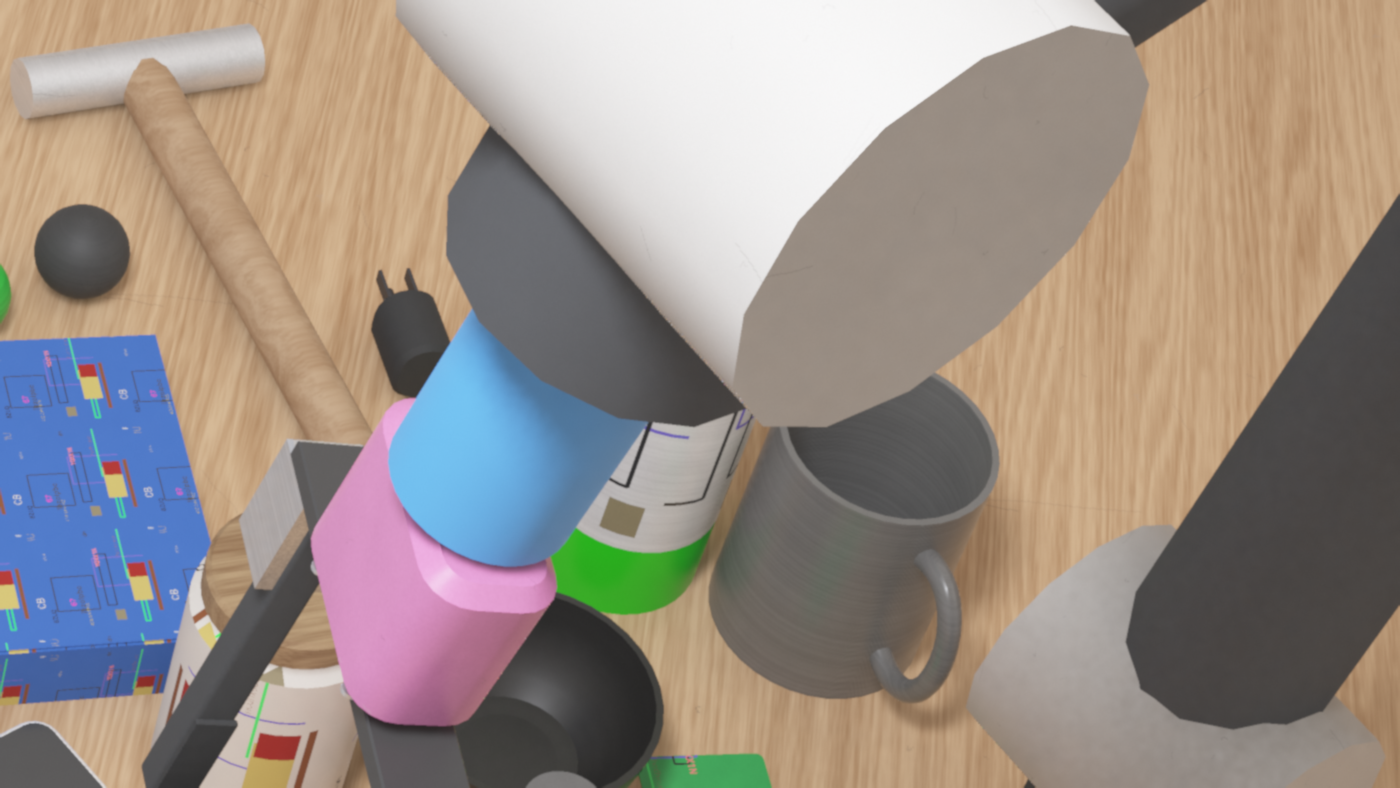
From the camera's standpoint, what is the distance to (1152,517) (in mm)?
1680

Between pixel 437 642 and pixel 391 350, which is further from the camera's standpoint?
pixel 391 350

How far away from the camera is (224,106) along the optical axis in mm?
1707

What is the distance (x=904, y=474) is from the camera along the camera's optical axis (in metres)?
1.581

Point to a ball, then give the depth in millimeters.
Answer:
[82, 251], 1576 millimeters

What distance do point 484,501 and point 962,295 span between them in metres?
0.123

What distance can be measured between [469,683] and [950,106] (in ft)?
0.718

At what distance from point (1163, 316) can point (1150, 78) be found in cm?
16.8

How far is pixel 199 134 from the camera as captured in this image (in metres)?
1.655

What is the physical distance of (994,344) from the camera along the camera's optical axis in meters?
1.729

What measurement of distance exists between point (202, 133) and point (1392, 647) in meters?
0.564

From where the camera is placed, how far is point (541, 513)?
0.812 metres

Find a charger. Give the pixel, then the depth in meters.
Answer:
(408,335), 1.596 meters

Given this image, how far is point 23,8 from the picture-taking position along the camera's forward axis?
1.717m

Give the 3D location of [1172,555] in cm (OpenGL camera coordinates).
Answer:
(16.2, -5.5, -131.0)

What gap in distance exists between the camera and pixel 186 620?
4.540ft

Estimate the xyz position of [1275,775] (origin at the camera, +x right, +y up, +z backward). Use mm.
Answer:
(195, -129, -1296)

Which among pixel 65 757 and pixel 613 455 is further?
pixel 65 757

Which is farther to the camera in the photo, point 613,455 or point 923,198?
point 613,455
